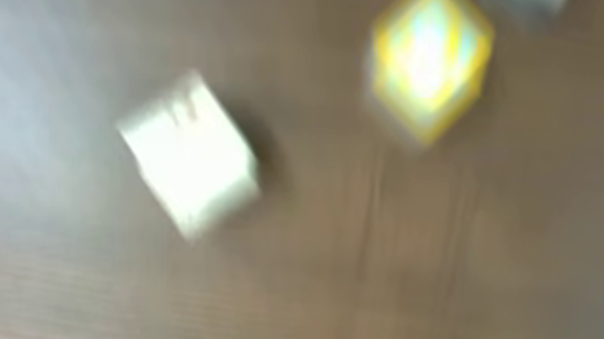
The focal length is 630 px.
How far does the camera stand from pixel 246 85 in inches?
9.02

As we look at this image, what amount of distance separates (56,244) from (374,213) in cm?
11.4

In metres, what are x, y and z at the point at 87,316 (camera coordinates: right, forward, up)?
(-0.076, 0.226, -0.053)

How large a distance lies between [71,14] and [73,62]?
0.02 metres

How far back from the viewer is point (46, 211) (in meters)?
0.23

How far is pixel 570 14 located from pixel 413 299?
0.12 m

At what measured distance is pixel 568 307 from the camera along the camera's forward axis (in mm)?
225

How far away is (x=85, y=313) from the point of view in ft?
0.74

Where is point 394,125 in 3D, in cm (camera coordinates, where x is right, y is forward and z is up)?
(3.4, 22.8, 1.6)

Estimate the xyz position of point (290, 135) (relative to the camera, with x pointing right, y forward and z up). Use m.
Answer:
(-0.004, 0.228, 0.012)

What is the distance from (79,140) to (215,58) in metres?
0.06

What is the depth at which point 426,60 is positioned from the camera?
0.655 feet

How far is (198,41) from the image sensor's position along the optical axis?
230 millimetres

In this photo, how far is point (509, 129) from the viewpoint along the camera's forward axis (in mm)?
228

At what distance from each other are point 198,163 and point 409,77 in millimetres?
72

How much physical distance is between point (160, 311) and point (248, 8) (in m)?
0.11

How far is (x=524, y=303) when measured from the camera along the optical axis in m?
0.23

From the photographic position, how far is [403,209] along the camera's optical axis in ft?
0.74
